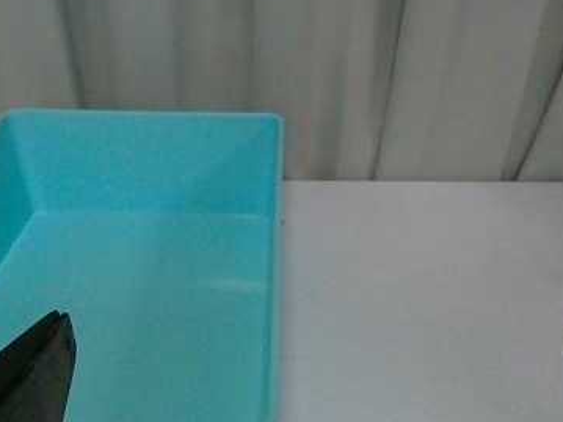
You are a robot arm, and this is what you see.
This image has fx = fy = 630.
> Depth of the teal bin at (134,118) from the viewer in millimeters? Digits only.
524
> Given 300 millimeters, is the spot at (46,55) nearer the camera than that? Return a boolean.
false
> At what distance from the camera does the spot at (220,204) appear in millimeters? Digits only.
575
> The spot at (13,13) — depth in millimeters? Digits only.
511
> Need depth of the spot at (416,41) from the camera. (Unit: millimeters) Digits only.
543
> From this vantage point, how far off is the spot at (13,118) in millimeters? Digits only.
522
